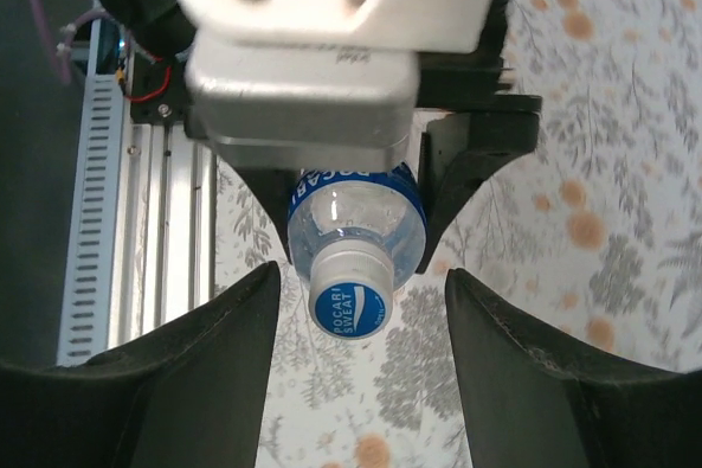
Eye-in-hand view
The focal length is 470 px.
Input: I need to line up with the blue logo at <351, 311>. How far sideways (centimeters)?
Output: 0.4 to the left
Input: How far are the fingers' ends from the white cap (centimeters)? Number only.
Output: 0.8
